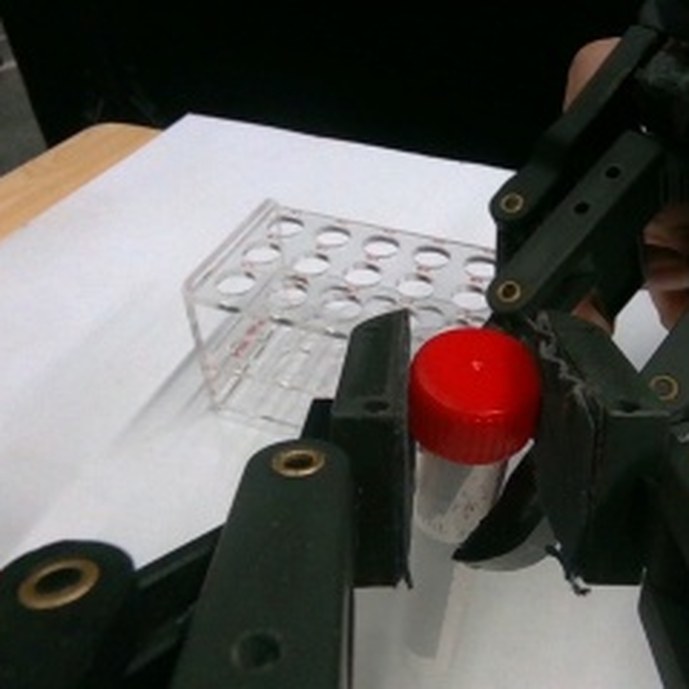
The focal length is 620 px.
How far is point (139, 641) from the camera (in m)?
0.060
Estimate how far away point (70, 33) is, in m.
1.225
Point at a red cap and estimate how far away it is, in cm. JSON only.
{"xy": [475, 377], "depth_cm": 9.6}
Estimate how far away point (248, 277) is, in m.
0.260
